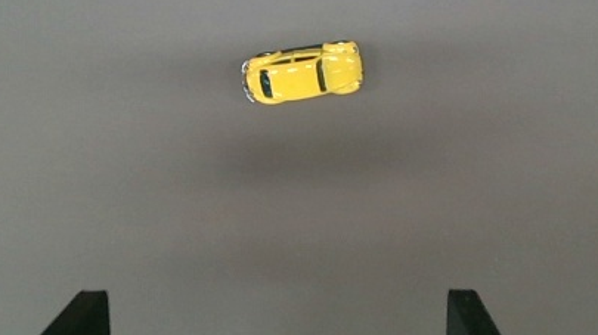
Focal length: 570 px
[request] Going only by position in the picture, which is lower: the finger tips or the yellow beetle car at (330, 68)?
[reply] The finger tips are lower in the picture.
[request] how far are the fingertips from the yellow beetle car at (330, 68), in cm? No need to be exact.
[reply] Estimated at 35 cm.
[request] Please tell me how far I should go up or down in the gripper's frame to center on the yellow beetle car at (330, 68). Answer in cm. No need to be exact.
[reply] It's 4 cm up in the gripper's frame.
